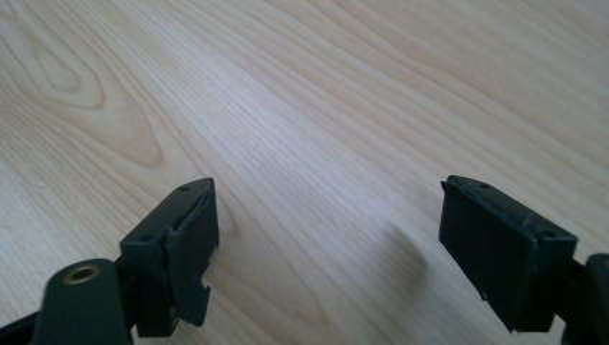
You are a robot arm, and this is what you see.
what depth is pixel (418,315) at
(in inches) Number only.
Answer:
4.2
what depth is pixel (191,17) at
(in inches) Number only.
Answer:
6.1
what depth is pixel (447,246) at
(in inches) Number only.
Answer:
3.7
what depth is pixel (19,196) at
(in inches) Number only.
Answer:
4.2
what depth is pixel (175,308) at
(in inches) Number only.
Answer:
2.6
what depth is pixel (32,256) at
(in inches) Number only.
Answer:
3.9
